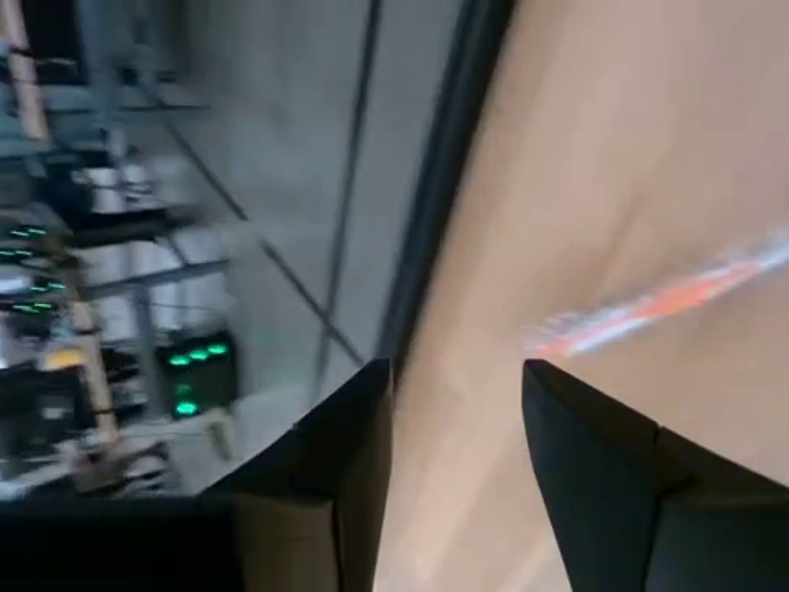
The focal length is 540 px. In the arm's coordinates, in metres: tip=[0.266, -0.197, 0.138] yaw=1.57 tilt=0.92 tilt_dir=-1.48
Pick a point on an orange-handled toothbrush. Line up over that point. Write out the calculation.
Orange-handled toothbrush: pixel (712, 288)
Spot straight below the gripper: (769, 238)
Gap right in the picture ≈ -0.015 m
Gap up in the picture ≈ -0.025 m
Picture right, in the arm's axes = (cos(yaw), sin(yaw)) = (cos(1.57), sin(1.57)) = (0.001, 1.000)
Picture up, in the arm's axes = (-sin(yaw), cos(yaw)) = (-1.000, 0.001)
Move = gap right × picture right + gap up × picture up = -0.015 × (0.001, 1.000) + (-0.025) × (-1.000, 0.001) = (0.025, -0.015) m
Goal = tip + move = (0.266, -0.197) + (0.025, -0.015) = (0.291, -0.212) m
Distance to move = √(0.025² + (-0.015)²) = 0.029 m
Lined up before the move (within 0.02 m)? 0.029 ≥ 0.02, so no
